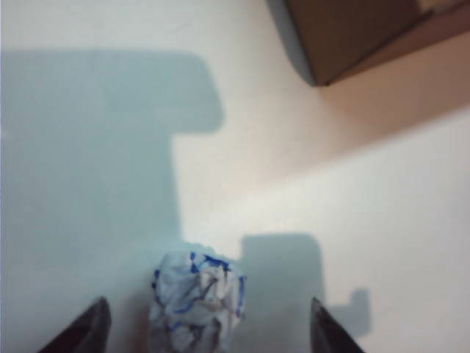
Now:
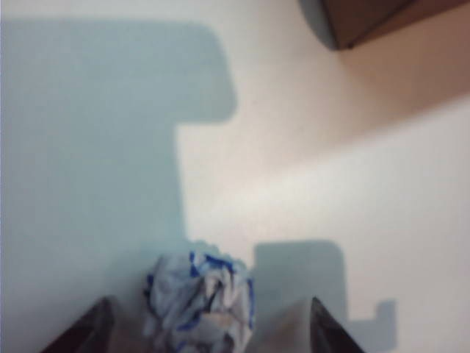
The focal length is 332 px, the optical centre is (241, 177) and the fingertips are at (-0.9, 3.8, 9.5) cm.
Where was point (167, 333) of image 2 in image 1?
[167, 316]
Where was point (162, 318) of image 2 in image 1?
[165, 306]
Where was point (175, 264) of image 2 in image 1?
[177, 261]
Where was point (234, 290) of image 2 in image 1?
[226, 285]
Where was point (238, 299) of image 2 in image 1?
[229, 292]
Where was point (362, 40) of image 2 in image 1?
[338, 79]
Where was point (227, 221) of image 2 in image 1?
[221, 226]
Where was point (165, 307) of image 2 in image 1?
[168, 297]
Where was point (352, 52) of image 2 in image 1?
[329, 88]
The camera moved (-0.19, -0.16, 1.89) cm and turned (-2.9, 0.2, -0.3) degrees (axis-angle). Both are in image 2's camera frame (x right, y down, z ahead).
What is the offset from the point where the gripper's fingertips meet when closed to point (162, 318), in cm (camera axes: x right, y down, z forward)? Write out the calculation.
Same point in image 1: (165, 306)
Lens distortion: small
With the camera's turn undone = (165, 306) rotated by (2.9, -0.2, 0.3) degrees = (165, 287)
Shift in y = 287 − 318 = -31 px
Pixels from centre = 287 − 177 = 110 px
Depth = (focal length × move down − pixels from centre × move ahead) / shift = (332 × (-0.16) − 110 × 1.89) / (-31) = (-53.12 − 207.9) / (-31) = -261.02 / (-31) = 8.4 cm
Right of the camera = (x − centre x) × depth / focal length = (162 − 241) × 8.4 / 332 = -2.0 cm
Down from the camera = (y − centre y) × depth / focal length = (318 − 177) × 8.4 / 332 = 3.6 cm
Offset = (right, down, depth) − fingertips = (-2.0, 3.6, 8.4) − (-0.9, 3.8, 9.5) = (-1.1, -0.2, -1.1) cm
Between the fingers? yes
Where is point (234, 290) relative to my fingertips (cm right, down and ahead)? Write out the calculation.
Same point in image 1: (226, 285)
Lens distortion: small
With the camera's turn undone = (226, 285) rotated by (2.9, -0.2, 0.3) degrees = (225, 267)
Shift in y = 267 − 290 = -23 px
Pixels from centre = 267 − 177 = 90 px
Depth = (focal length × move down − pixels from centre × move ahead) / shift = (332 × (-0.16) − 90 × 1.89) / (-23) = (-53.12 − 170.1) / (-23) = -223.22 / (-23) = 9.7 cm
Right of the camera = (x − centre x) × depth / focal length = (234 − 241) × 9.7 / 332 = -0.2 cm
Down from the camera = (y − centre y) × depth / focal length = (290 − 177) × 9.7 / 332 = 3.3 cm
Offset = (right, down, depth) − fingertips = (-0.2, 3.3, 9.7) − (-0.9, 3.8, 9.5) = (0.7, -0.5, 0.2) cm
Between the fingers? yes
